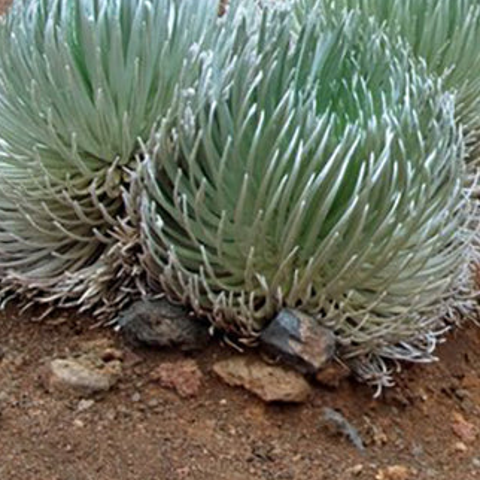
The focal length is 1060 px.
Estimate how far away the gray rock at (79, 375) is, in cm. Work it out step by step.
Endpoints: (45, 371), (121, 376)
True size ≈ 10.3 cm
Size in the image = √((121 − 45)² + (376 − 371)²) = 76 px
Depth = focal length × true size ÷ size in the image = 1060 × 10.3 ÷ 76 = 143.7 cm
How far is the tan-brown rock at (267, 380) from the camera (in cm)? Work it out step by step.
Endpoints: (213, 365), (308, 397)
True size ≈ 13.8 cm
Size in the image = √((308 − 213)² + (397 − 365)²) = 100 px
Depth = focal length × true size ÷ size in the image = 1060 × 13.8 ÷ 100 = 146.3 cm
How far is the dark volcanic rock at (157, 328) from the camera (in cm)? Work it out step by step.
Endpoints: (117, 324), (208, 333)
True size ≈ 12.9 cm
Size in the image = √((208 − 117)² + (333 − 324)²) = 91 px
Depth = focal length × true size ÷ size in the image = 1060 × 12.9 ÷ 91 = 150.3 cm
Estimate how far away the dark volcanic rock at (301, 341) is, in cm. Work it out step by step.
Endpoints: (269, 321), (331, 360)
True size ≈ 10.1 cm
Size in the image = √((331 − 269)² + (360 − 321)²) = 73 px
Depth = focal length × true size ÷ size in the image = 1060 × 10.1 ÷ 73 = 146.7 cm
